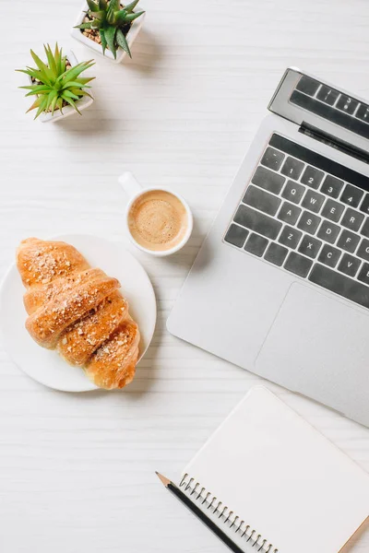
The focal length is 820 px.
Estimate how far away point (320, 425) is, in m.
0.74
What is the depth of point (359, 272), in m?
0.71
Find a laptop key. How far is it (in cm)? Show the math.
Location: (257, 222)
Opposite edges: (236, 212), (279, 232)
Size in pixels = √((279 - 236)² + (232 - 212)²) = 47 px
Real size ≈ 4.1 cm
Depth = focal length · real size / size in pixels = 820 · 4.1 / 47 = 71.5 cm
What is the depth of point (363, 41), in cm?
74.1
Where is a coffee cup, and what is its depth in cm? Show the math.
Location: (156, 217)
Opposite edges: (122, 174), (179, 249)
Size in pixels = √((179 - 122)² + (249 - 174)²) = 94 px
Real size ≈ 8.2 cm
Depth = focal length · real size / size in pixels = 820 · 8.2 / 94 = 71.5 cm
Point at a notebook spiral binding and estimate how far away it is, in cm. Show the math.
Location: (226, 515)
Opposite edges: (182, 478), (277, 552)
Size in pixels = √((277 - 182)² + (552 - 478)²) = 120 px
Real size ≈ 10.8 cm
Depth = focal length · real size / size in pixels = 820 · 10.8 / 120 = 73.8 cm
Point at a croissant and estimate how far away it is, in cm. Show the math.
Location: (77, 311)
Opposite edges: (26, 240), (129, 382)
Size in pixels = √((129 - 26)² + (382 - 240)²) = 175 px
Real size ≈ 14.9 cm
Depth = focal length · real size / size in pixels = 820 · 14.9 / 175 = 69.8 cm
